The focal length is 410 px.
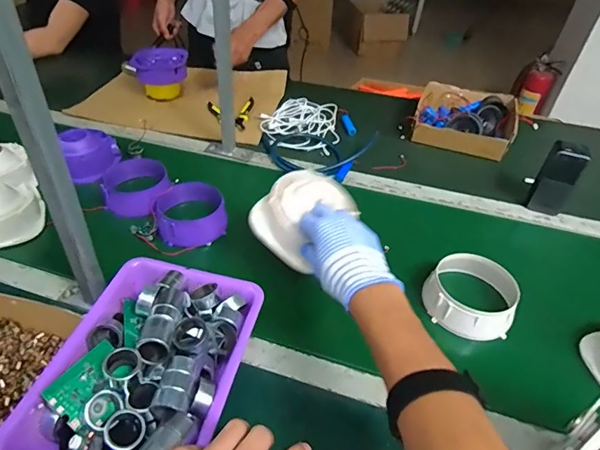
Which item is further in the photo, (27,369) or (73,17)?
(73,17)

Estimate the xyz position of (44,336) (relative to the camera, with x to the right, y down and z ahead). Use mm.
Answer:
(-333, 146, 521)

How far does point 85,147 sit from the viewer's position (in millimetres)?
786

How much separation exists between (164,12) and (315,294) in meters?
0.923

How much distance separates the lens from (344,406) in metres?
0.498

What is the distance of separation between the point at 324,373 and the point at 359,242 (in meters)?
0.187

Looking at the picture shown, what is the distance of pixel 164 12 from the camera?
3.742 feet

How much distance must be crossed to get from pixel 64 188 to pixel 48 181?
21mm

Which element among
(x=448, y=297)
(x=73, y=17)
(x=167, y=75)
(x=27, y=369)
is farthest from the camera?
(x=73, y=17)

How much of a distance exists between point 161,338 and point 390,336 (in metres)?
0.250

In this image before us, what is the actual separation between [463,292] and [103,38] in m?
1.374

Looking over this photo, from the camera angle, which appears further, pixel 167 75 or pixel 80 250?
pixel 167 75

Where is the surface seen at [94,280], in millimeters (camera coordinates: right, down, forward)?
(-279, 75, 546)

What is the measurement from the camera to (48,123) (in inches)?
16.86

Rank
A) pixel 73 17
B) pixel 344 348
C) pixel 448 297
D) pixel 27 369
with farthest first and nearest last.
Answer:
pixel 73 17
pixel 344 348
pixel 448 297
pixel 27 369

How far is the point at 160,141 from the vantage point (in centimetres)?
90.3

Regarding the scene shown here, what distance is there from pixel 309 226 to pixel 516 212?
1.649 feet

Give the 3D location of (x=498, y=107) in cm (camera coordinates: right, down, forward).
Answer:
(46.6, -27.7, 99.4)

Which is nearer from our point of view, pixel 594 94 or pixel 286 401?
pixel 286 401

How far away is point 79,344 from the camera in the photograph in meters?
0.456

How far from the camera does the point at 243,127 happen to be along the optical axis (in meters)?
0.942

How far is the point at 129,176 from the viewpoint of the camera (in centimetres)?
78.8

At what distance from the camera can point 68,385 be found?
421 mm
